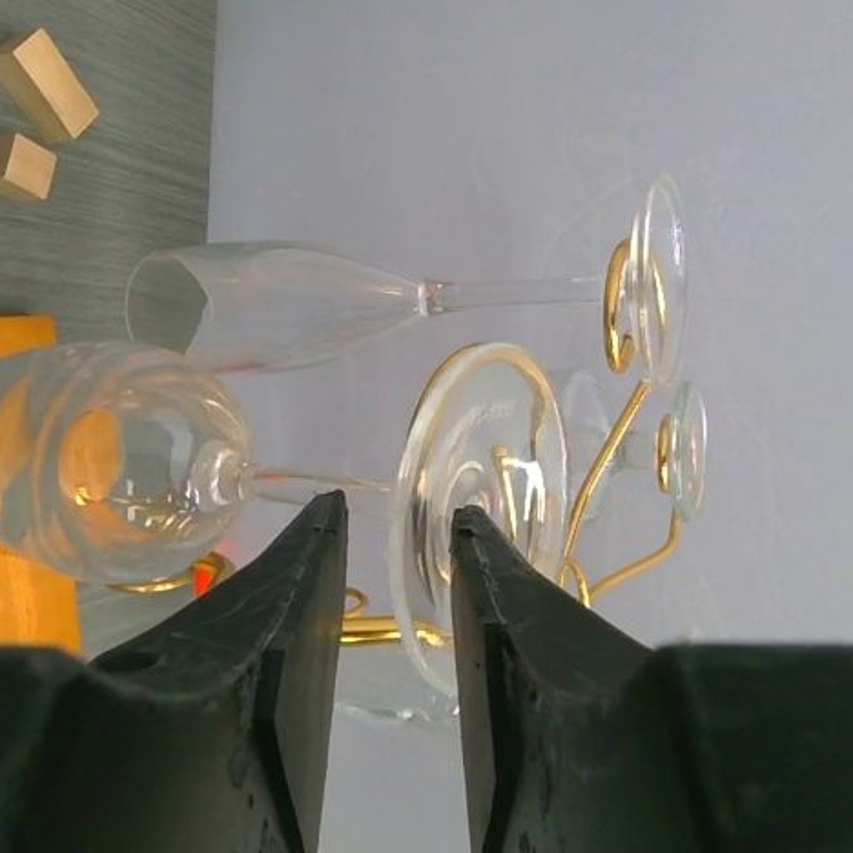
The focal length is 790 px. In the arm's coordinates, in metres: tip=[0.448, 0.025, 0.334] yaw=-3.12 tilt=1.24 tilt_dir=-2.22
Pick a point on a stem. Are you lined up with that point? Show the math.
Stem: pixel (520, 292)
Going straight down, the gripper lands at: (87, 478)
Offset right in the image: about 0.333 m
Offset up in the image: about 0.080 m
Image right, in the arm's axes = (cos(yaw), sin(yaw)) = (cos(-3.12), sin(-3.12)) = (-1.000, -0.022)
Image up, in the arm's axes = (-sin(yaw), cos(yaw)) = (0.022, -1.000)
Move = offset right * image right + offset up * image up = 0.333 * (-1.000, -0.022) + 0.080 * (0.022, -1.000) = (-0.331, -0.087) m
Goal = tip + move = (0.448, 0.025) + (-0.331, -0.087) = (0.117, -0.062) m
Length of the move = sqrt((-0.331)^2 + (-0.087)^2) = 0.342 m
Lined up (within 0.02 m)? 0.342 >= 0.02, so no
